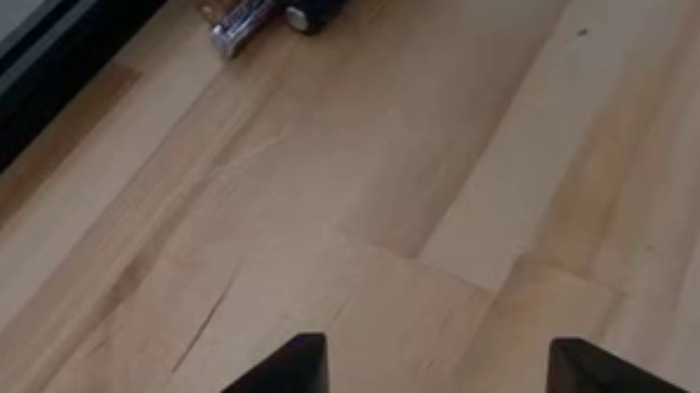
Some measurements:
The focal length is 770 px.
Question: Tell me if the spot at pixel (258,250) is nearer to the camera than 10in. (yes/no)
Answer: yes

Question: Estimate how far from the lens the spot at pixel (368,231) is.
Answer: 7.8in

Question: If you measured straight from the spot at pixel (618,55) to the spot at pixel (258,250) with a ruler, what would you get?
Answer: 4.6in

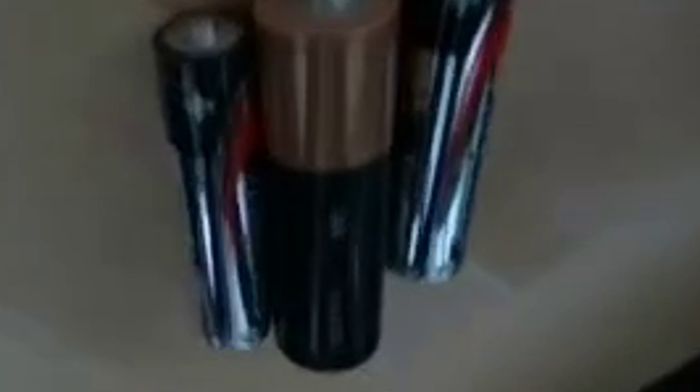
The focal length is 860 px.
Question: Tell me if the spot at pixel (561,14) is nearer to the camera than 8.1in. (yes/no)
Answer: yes

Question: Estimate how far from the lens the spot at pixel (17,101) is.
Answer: 3.6in

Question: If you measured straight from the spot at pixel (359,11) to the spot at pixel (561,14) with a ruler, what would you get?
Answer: 1.0in

